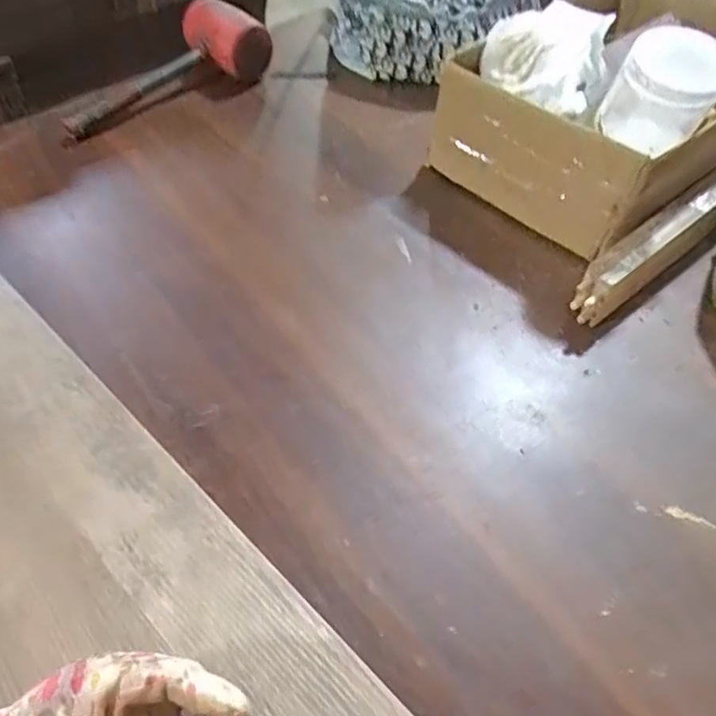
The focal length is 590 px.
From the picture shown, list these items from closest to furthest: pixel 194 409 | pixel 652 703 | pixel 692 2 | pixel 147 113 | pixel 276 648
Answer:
pixel 276 648 → pixel 652 703 → pixel 194 409 → pixel 692 2 → pixel 147 113

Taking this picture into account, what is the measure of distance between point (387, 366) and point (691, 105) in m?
0.322

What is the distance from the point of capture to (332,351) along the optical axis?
589mm

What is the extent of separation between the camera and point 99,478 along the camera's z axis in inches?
17.03

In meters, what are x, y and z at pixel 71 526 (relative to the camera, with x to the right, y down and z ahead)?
(-0.213, 0.126, 0.406)

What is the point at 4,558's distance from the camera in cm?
39.1

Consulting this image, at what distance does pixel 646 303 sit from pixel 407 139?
35.0 cm

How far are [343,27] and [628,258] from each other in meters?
0.500

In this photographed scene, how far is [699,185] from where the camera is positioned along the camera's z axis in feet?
2.059

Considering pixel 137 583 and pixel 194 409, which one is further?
pixel 194 409

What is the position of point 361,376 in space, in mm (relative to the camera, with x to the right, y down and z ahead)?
(0, 20, 567)

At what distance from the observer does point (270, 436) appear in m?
0.523

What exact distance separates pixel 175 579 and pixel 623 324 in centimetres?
47.0

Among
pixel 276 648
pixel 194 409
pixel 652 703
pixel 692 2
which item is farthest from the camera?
pixel 692 2

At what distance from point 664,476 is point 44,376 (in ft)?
1.717

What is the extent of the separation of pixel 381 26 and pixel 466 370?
0.489 metres

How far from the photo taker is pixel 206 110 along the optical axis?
0.777 m

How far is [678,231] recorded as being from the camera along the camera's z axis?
0.592m

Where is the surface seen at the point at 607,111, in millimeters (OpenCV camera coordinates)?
(218, -217, 575)

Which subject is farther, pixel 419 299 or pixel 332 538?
pixel 419 299

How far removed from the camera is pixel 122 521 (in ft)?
1.346

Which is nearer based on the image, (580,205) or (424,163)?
(580,205)

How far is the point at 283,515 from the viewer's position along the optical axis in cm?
46.7
